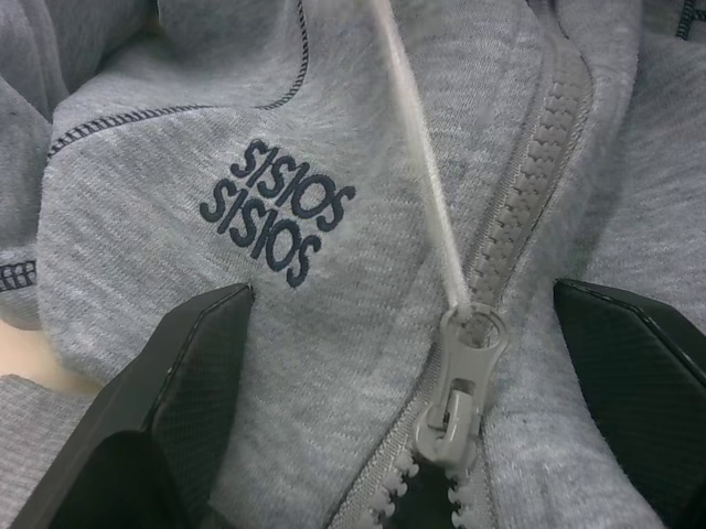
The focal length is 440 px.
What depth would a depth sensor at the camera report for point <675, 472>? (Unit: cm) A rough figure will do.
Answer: ~7 cm
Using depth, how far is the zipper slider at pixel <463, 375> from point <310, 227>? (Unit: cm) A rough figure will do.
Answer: ~5 cm
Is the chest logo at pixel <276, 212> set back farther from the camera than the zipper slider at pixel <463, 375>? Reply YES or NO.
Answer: YES
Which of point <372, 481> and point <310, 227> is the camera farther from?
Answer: Point <310, 227>
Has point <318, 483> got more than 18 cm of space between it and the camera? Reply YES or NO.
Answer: NO
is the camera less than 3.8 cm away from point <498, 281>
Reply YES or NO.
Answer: NO
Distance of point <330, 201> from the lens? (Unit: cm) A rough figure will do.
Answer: ~10 cm
